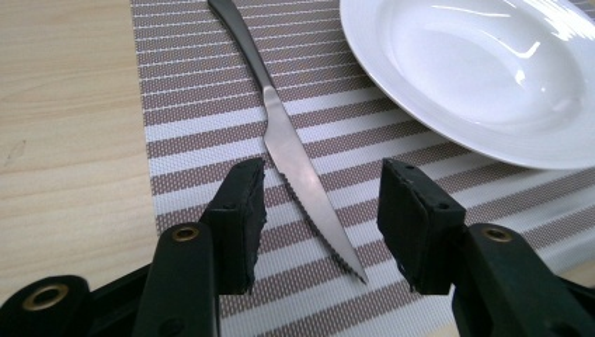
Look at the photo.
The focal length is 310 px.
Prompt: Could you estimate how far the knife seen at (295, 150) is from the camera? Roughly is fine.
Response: 18 centimeters

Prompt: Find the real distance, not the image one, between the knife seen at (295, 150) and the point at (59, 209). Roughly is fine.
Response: 12 centimeters

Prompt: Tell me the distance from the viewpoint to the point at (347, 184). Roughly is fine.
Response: 18 centimeters

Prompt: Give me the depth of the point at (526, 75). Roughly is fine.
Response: 24 centimeters

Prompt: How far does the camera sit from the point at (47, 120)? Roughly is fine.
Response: 17 centimeters

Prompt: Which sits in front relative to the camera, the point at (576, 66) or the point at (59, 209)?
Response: The point at (59, 209)

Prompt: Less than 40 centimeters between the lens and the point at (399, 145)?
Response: Yes

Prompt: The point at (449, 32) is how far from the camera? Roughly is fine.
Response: 25 centimeters

